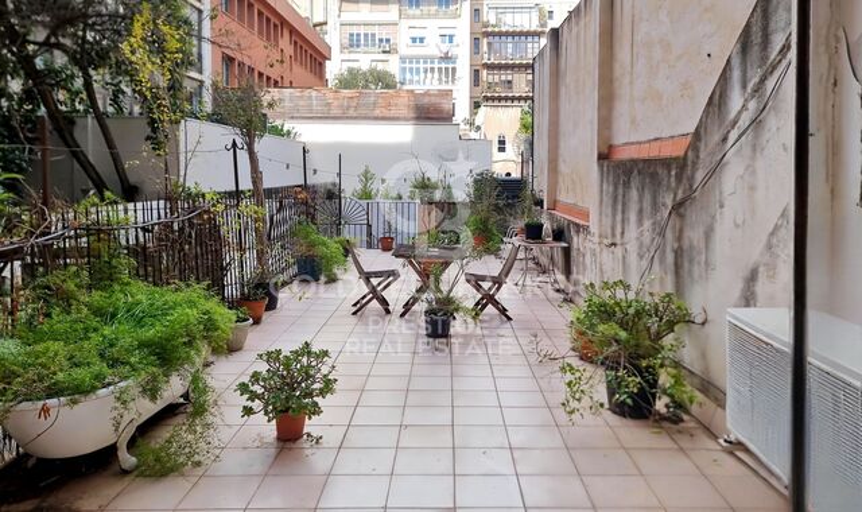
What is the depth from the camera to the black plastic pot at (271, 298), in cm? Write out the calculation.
Edges: (271, 282), (271, 311)
Actual size across the view: about 31.8 cm
Size in the image = 311 - 282 = 29 px
Focal length: about 660 px
Distance = focal length * actual size / size in the image = 660 * 31.8 / 29 = 723.7 cm
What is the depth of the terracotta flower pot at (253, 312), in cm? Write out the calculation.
Edges: (240, 303), (266, 303)
Actual size across the view: about 27.3 cm
Size in the image = 266 - 240 = 26 px
Distance = focal length * actual size / size in the image = 660 * 27.3 / 26 = 693.0 cm
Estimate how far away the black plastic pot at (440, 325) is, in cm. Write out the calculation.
Edges: (424, 321), (452, 321)
Actual size across the view: about 25.4 cm
Size in the image = 452 - 424 = 28 px
Distance = focal length * actual size / size in the image = 660 * 25.4 / 28 = 598.7 cm
